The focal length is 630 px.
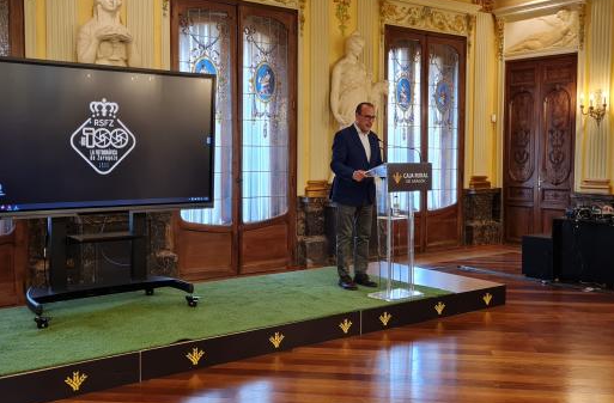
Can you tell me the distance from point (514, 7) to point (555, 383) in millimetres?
6238

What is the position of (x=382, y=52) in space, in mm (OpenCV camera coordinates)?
(900, -1789, 7441)

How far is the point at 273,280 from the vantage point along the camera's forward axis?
212 inches

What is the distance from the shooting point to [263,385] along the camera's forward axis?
11.1 ft

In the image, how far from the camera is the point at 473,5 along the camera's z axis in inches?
327

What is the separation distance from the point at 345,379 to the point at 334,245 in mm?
3485

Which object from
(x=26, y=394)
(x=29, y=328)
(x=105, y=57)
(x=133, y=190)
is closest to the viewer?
(x=26, y=394)

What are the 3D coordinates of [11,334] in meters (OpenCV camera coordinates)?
(-1.75, 0.79, 3.74)

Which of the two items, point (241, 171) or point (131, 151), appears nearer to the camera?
point (131, 151)

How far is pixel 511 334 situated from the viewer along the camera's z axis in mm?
4372

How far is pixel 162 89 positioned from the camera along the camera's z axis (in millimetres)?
4637

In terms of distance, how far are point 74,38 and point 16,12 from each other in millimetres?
491

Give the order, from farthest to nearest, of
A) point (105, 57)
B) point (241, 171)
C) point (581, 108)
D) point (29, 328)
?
point (581, 108)
point (241, 171)
point (105, 57)
point (29, 328)

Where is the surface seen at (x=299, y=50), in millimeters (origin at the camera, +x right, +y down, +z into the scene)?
(-79, -1643, 6772)

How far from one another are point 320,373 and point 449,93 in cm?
557

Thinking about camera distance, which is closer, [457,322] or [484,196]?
[457,322]

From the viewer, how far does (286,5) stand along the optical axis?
6616mm

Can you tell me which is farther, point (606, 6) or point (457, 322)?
point (606, 6)

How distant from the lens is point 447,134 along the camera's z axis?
827cm

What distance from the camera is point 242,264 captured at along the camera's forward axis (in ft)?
21.3

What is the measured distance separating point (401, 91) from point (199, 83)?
362cm

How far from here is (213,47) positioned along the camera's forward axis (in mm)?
6189

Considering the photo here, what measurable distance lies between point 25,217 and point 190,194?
3.93 ft
